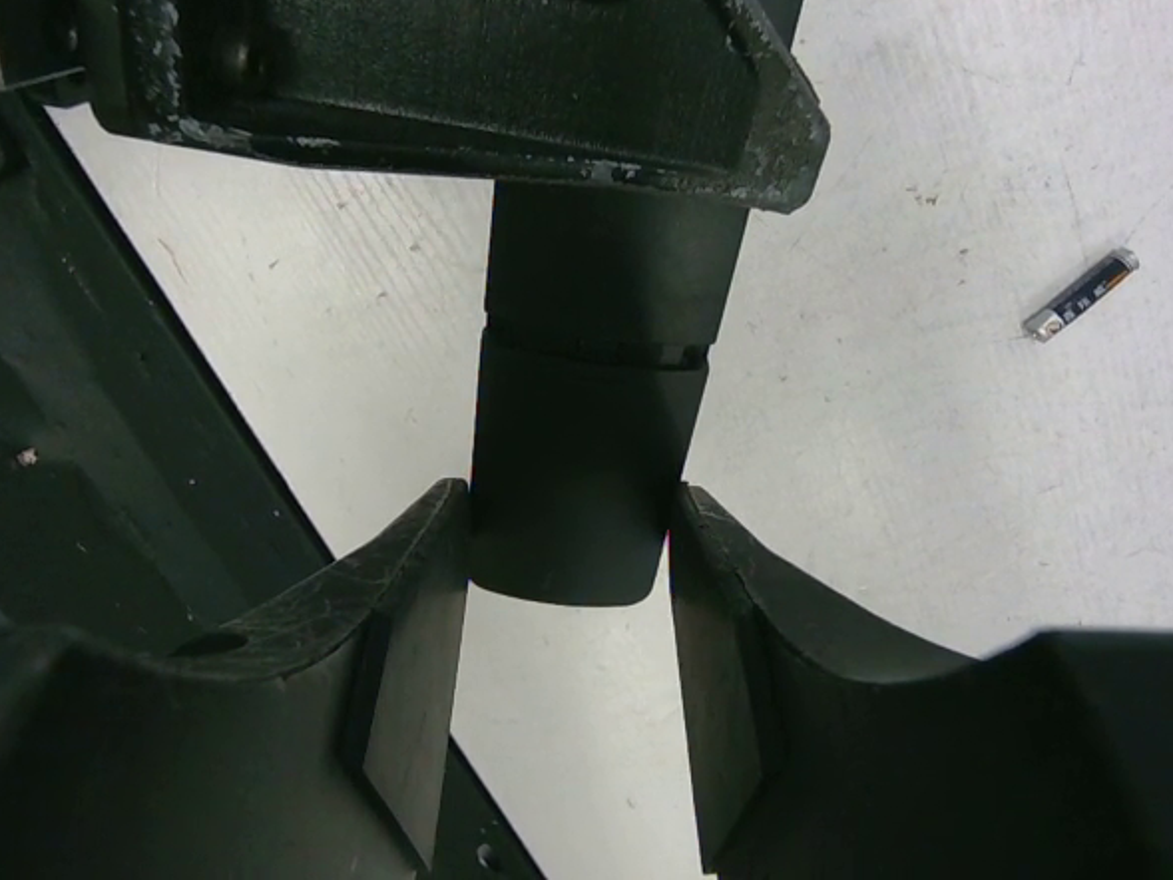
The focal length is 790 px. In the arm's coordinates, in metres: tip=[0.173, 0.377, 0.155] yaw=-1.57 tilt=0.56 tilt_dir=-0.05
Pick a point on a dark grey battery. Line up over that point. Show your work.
Dark grey battery: pixel (1120, 263)
Going straight down, the gripper lands at: (567, 498)
Offset right in the image ≈ 0.202 m
Offset up in the image ≈ 0.025 m
Image right, in the arm's axes = (cos(yaw), sin(yaw)) = (cos(-1.57), sin(-1.57)) = (0.001, -1.000)
Image up, in the arm's axes = (-sin(yaw), cos(yaw)) = (1.000, 0.001)
Move = offset right × image right + offset up × image up = 0.202 × (0.001, -1.000) + 0.025 × (1.000, 0.001) = (0.025, -0.202) m
Goal = tip + move = (0.173, 0.377) + (0.025, -0.202) = (0.198, 0.175) m
Distance to move = √(0.025² + (-0.202)²) = 0.204 m
Lined up before moving (within 0.02 m)? 0.204 ≥ 0.02, so no
